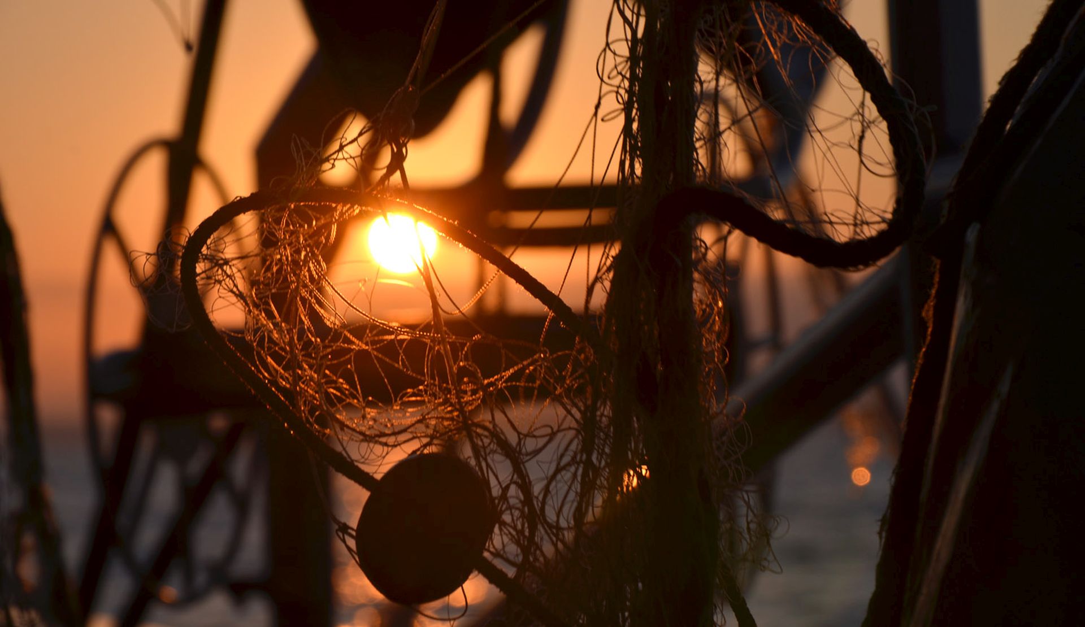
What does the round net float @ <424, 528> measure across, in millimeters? 110 millimeters
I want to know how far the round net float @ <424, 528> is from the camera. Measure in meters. 1.050 meters
